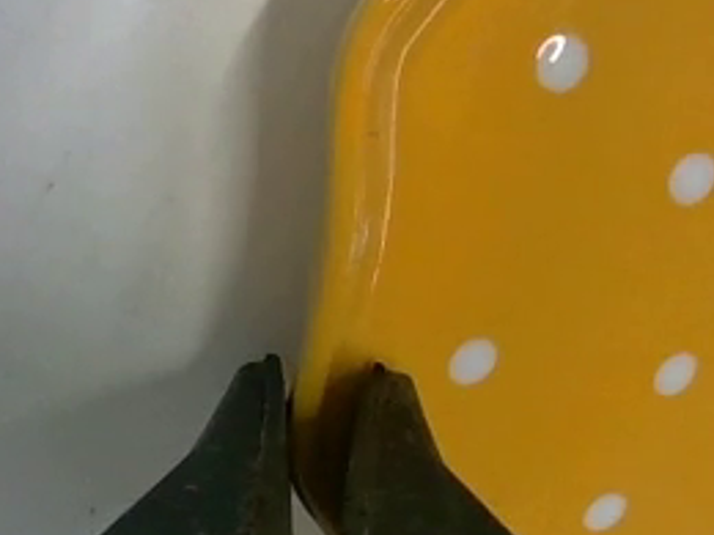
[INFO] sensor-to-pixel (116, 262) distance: 136 millimeters.
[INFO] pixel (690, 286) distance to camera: 166 millimeters.
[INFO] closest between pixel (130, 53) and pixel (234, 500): Pixel (234, 500).
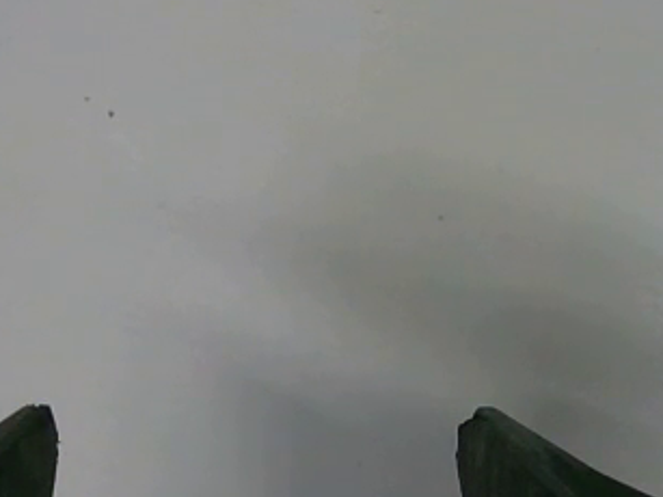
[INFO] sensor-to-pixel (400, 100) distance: 238 millimeters.
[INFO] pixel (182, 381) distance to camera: 257 millimeters.
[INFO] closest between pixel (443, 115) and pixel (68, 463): Pixel (443, 115).
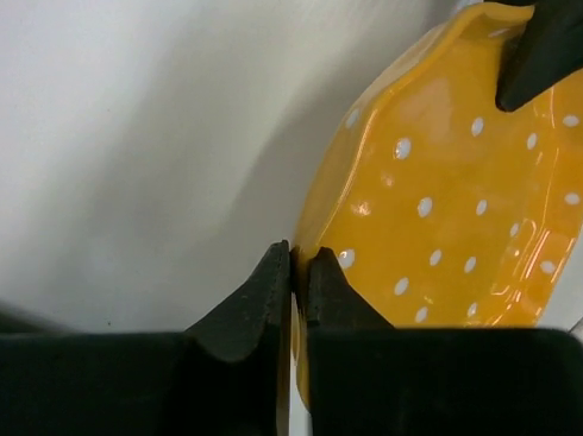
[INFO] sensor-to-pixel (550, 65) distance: 166 millimeters.
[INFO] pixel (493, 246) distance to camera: 233 millimeters.
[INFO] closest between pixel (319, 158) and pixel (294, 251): Pixel (294, 251).
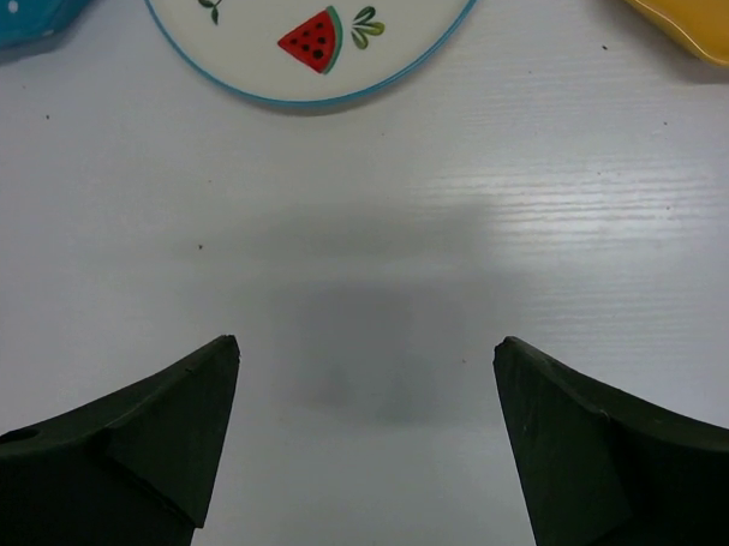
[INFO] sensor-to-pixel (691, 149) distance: 231 millimeters.
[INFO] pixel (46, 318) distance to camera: 322 millimeters.
